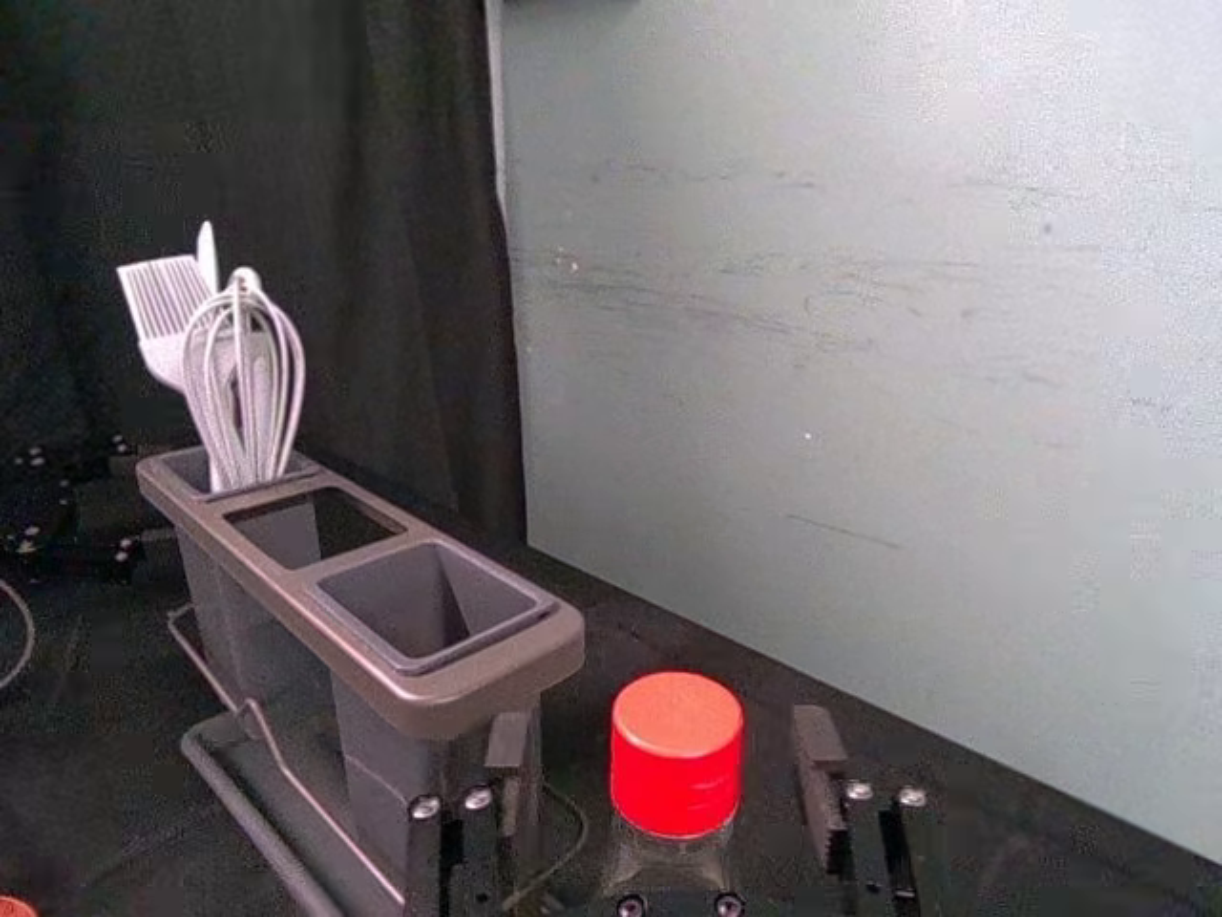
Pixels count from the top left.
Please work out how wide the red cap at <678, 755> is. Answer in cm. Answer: 2.9 centimetres
